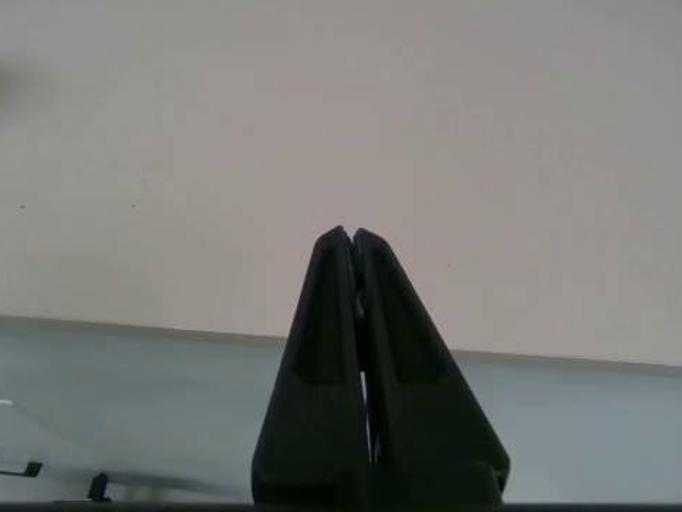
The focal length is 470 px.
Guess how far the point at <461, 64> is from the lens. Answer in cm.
About 50.1cm.
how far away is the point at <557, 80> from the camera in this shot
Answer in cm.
The point at <557, 80> sits about 48.4cm away.
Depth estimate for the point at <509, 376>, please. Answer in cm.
Maybe 31.0cm.
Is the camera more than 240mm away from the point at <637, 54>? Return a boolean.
true
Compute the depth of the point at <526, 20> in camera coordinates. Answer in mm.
It's 567mm away.
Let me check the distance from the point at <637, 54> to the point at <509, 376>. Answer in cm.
Estimated: 42.5cm.
